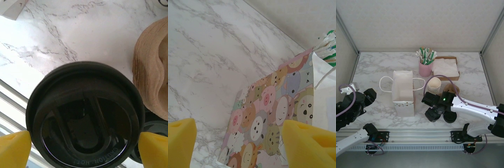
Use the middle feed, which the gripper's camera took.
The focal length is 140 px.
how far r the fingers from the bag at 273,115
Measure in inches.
Approximately 6.7 in.
